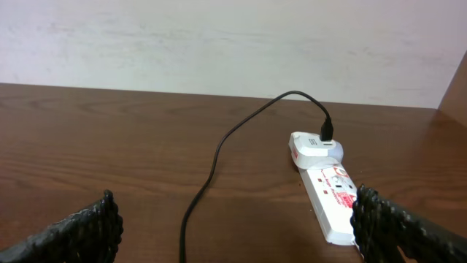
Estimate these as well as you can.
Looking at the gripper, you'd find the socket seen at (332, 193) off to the right in this shot.
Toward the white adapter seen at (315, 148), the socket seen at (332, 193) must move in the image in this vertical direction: up.
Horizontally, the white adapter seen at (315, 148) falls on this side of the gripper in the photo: right
